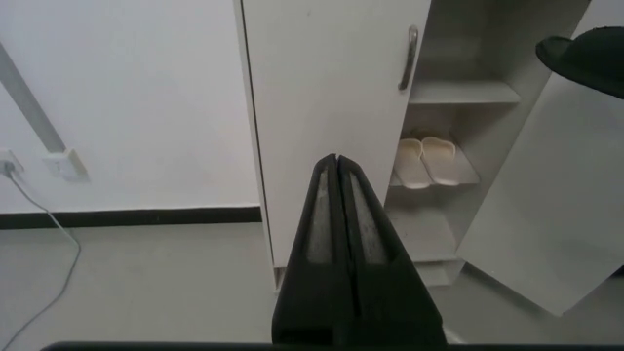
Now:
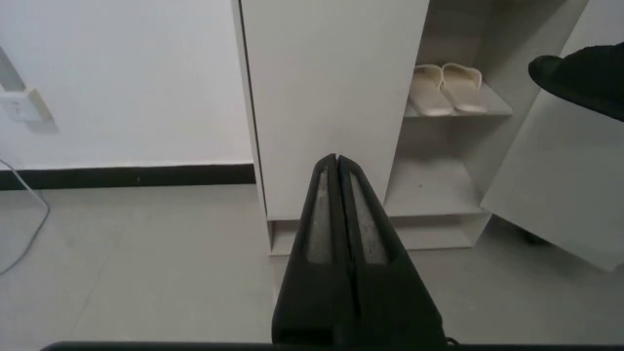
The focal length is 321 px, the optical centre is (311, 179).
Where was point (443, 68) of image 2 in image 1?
[422, 142]
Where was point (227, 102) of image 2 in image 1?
[238, 159]
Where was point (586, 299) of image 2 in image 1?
[545, 334]
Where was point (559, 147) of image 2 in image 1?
[515, 218]
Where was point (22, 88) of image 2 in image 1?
[63, 149]
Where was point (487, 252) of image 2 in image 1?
[464, 289]
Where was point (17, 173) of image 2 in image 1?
[51, 214]
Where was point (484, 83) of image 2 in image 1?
[459, 151]
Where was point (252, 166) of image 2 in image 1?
[258, 206]
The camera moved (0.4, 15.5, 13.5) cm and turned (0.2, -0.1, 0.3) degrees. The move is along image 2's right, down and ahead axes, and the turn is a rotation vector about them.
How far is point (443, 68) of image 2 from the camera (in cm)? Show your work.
Match in image 1: (422, 142)
Lens distortion: small
Without the rotation = (422, 142) rotated by (-0.2, 0.1, -0.3) degrees = (422, 143)
Shift in y = 143 - 68 = 75 px
Pixels from centre = 143 - 179 = -36 px
Depth = (focal length × move down - pixels from centre × move ahead) / shift = (321 × 15.5 - (-36) × 13.5) / 75 = (4975.5 - (-486)) / 75 = 5461.5 / 75 = 72.8 cm
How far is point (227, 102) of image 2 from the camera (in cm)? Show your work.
Match in image 1: (238, 159)
Lens distortion: small
Without the rotation = (238, 159) rotated by (-0.2, 0.1, -0.3) degrees = (239, 161)
Shift in y = 161 - 102 = 59 px
Pixels from centre = 161 - 179 = -18 px
Depth = (focal length × move down - pixels from centre × move ahead) / shift = (321 × 15.5 - (-18) × 13.5) / 59 = (4975.5 - (-243)) / 59 = 5218.5 / 59 = 88.4 cm
